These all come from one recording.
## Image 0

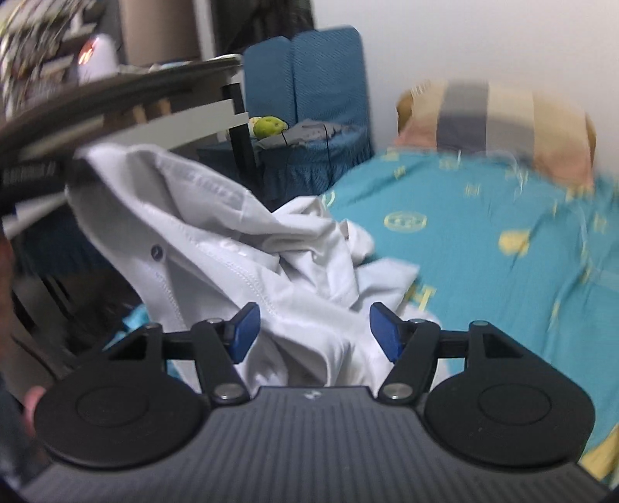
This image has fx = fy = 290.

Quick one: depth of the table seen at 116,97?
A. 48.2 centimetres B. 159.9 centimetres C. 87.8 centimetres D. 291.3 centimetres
A

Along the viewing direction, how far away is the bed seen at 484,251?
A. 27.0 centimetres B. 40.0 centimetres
B

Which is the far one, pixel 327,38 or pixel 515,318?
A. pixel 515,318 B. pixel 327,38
B

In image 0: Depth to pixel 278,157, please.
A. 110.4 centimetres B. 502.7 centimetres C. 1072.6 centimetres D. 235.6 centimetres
A

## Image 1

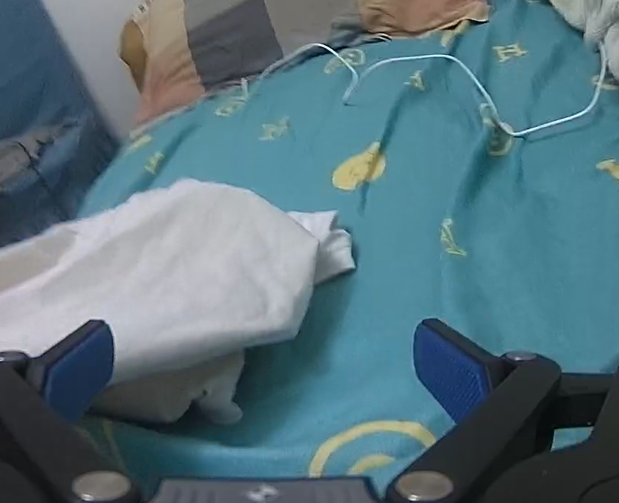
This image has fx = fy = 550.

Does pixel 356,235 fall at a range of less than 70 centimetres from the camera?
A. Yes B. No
A

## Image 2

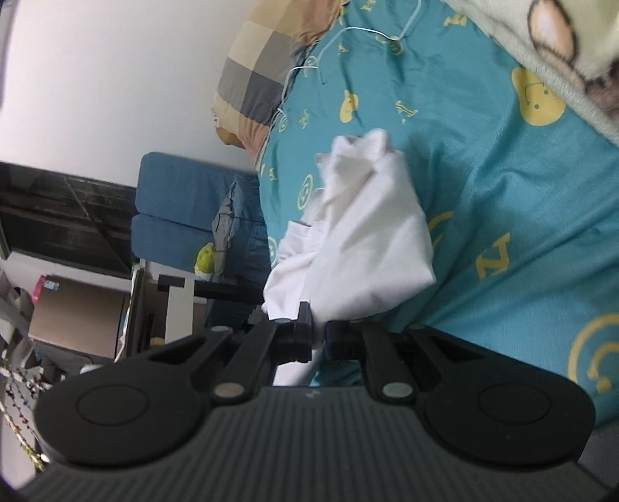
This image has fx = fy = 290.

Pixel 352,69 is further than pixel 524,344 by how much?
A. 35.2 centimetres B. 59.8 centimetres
A

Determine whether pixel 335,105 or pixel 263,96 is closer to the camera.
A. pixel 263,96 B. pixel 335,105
B

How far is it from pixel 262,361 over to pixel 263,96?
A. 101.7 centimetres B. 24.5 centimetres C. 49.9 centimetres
A

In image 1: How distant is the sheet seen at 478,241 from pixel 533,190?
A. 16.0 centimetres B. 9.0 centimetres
B

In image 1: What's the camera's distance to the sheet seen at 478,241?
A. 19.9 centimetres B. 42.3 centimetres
B

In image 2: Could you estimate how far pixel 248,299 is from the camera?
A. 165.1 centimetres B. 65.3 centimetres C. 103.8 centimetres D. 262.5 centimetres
C

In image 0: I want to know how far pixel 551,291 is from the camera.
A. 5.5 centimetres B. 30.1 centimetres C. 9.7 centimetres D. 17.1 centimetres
B

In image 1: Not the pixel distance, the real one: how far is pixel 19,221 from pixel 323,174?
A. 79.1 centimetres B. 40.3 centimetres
A

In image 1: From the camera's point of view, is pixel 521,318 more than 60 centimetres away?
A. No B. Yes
A

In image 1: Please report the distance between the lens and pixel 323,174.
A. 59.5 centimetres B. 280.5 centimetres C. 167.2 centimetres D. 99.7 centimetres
A

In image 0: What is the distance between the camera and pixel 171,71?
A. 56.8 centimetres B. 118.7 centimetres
A

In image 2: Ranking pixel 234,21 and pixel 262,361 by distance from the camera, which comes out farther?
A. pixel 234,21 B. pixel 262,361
A

